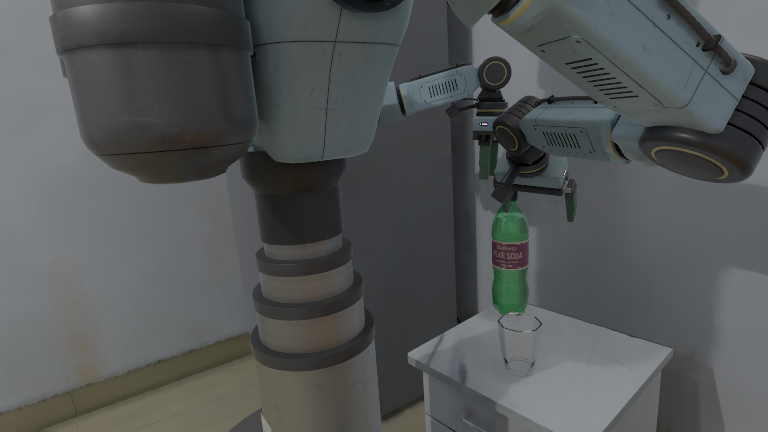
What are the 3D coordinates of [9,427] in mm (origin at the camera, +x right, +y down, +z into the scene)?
(-1140, 644, 1333)

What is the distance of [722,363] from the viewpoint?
909mm

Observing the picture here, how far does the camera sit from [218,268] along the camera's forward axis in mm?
1626

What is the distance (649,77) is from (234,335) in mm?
1673

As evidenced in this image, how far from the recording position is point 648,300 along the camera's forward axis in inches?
39.81

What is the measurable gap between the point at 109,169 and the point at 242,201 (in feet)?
1.47

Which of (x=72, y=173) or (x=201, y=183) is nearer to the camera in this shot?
(x=72, y=173)

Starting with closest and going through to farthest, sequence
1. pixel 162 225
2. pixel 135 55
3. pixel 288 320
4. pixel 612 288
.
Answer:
pixel 135 55
pixel 288 320
pixel 612 288
pixel 162 225

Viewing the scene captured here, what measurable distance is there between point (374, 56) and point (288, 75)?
3.53 inches

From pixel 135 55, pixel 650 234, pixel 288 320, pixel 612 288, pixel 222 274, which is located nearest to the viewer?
pixel 135 55

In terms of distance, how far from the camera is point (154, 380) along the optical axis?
1549mm

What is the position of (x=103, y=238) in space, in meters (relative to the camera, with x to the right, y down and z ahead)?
(-0.899, 0.072, 1.404)

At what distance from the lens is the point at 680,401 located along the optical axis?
3.260 feet

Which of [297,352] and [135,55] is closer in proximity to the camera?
[135,55]

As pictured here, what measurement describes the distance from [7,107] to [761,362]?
1.92 m

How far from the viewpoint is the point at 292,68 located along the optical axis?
401mm

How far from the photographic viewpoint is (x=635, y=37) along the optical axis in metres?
0.32

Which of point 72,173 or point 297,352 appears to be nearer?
point 297,352

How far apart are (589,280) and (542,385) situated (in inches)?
19.28

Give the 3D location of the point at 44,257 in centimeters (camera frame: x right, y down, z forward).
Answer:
(-102.7, 12.6, 132.6)

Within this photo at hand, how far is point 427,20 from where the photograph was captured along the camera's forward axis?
1.17 meters

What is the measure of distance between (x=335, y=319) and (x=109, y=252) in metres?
1.23

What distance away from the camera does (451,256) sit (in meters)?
1.36
